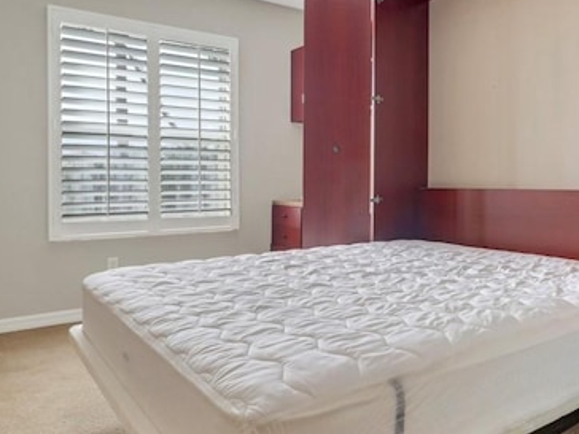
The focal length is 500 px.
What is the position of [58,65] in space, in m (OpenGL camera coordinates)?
(-1.65, 1.08, -3.57)

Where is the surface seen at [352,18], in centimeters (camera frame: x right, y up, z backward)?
(44, 138, -344)

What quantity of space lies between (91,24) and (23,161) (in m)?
1.11

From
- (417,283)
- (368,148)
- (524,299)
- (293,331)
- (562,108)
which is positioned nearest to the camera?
(293,331)

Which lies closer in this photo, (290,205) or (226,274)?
(226,274)

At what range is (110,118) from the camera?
375 cm

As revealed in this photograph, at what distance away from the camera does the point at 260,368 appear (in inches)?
42.2

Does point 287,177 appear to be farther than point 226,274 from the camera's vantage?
Yes

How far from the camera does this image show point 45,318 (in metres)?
3.62

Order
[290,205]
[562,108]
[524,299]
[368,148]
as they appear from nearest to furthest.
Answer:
[524,299], [562,108], [368,148], [290,205]

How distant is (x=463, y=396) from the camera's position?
3.98ft

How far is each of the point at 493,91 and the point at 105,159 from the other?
9.12 feet

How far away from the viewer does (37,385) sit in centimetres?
256

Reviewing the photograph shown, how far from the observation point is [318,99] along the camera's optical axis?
356 cm

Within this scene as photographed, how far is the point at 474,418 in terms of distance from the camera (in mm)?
1236

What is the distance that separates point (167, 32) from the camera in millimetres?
3971

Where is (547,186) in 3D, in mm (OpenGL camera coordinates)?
(1513, 177, -2898)

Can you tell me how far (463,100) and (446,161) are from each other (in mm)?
424

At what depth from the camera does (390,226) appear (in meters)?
3.42

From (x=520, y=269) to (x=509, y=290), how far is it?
1.69 ft

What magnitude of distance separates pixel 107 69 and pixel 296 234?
195cm

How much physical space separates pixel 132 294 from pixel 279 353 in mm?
766

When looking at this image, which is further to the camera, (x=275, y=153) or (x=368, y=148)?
(x=275, y=153)
